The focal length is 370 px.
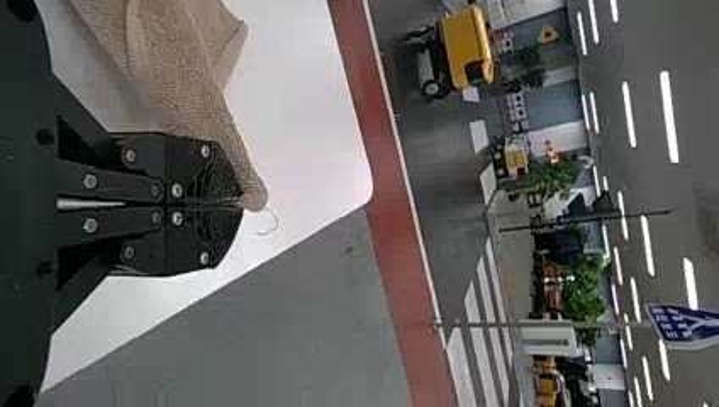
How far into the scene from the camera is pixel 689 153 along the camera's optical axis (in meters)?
4.571

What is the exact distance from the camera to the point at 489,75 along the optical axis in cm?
380.6

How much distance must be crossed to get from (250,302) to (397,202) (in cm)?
171.6

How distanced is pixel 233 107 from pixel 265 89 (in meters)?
0.060

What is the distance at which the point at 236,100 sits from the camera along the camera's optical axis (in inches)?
14.13

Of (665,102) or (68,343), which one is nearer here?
(68,343)

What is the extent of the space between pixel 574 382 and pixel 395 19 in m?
9.001

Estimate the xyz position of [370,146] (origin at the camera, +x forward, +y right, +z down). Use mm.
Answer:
(2631, 39, -394)

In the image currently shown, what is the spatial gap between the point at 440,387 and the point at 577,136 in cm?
1335.4

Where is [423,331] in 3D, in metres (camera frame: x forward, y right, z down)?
(2.933, 0.463, 1.035)

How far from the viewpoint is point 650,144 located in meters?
6.099

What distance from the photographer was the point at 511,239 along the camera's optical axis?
26.442 ft

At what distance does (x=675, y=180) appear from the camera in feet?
17.176

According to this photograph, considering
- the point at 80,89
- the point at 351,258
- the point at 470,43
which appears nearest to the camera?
the point at 80,89

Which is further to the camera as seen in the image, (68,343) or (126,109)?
(126,109)

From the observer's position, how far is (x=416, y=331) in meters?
2.820

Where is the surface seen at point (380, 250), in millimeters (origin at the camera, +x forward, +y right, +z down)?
(2490, 105, 325)

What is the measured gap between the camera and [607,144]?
974.3 cm

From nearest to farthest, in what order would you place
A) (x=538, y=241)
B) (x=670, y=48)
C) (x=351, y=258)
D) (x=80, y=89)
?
(x=80, y=89) < (x=351, y=258) < (x=670, y=48) < (x=538, y=241)

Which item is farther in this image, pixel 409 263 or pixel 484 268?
pixel 484 268

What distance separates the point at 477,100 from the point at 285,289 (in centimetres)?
718.1

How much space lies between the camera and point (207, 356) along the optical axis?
118.0 cm

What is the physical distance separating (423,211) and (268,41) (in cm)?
309.6
